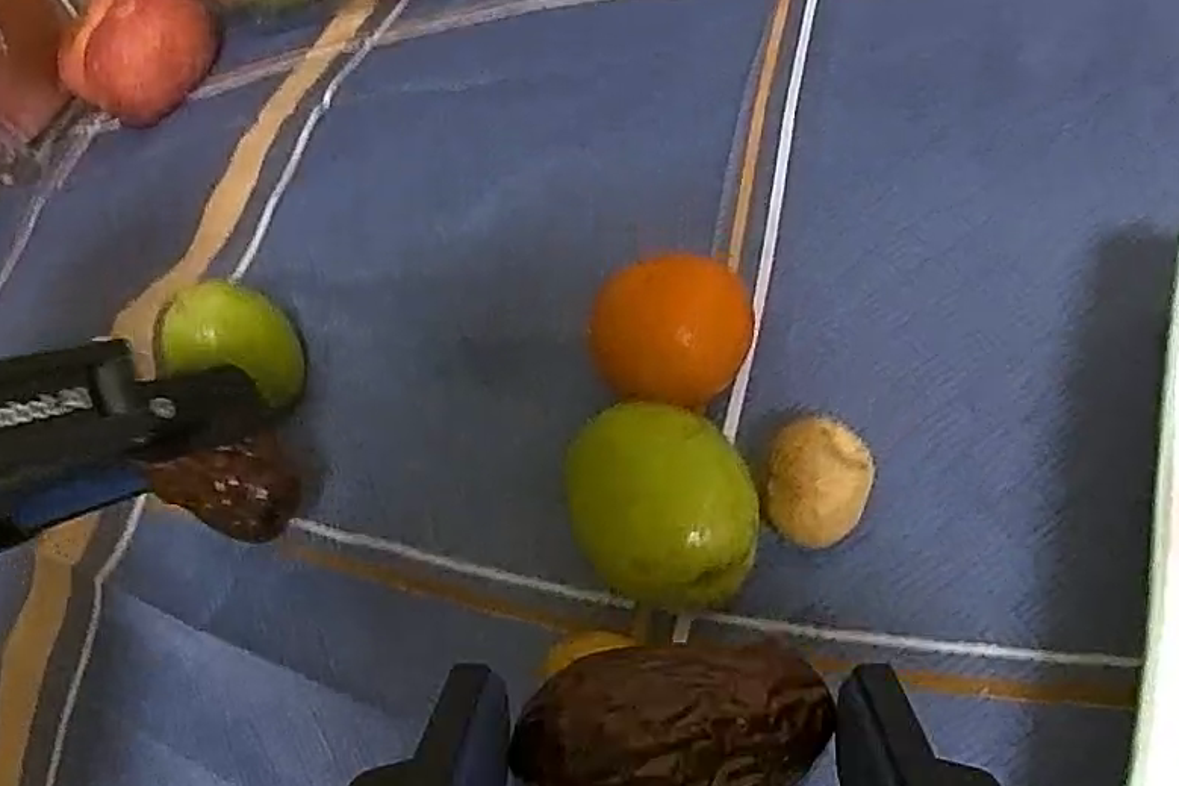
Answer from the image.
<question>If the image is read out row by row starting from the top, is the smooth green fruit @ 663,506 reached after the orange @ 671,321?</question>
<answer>yes</answer>
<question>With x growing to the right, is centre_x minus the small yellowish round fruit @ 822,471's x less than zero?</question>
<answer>yes</answer>
